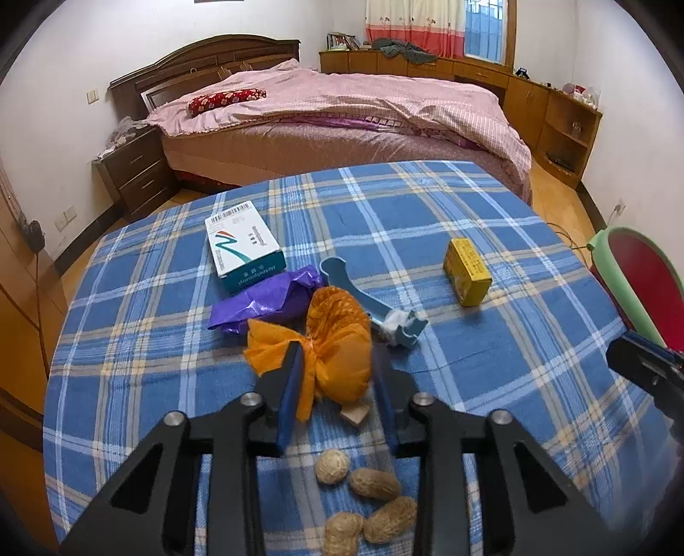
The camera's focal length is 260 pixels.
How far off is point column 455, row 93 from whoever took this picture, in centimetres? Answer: about 111.2cm
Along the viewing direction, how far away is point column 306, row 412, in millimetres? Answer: about 113mm
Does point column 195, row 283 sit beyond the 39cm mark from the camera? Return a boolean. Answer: false
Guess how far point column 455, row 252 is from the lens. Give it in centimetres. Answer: about 16.8cm
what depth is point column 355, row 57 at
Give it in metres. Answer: about 2.310m
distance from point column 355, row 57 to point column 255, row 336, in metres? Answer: about 3.527m
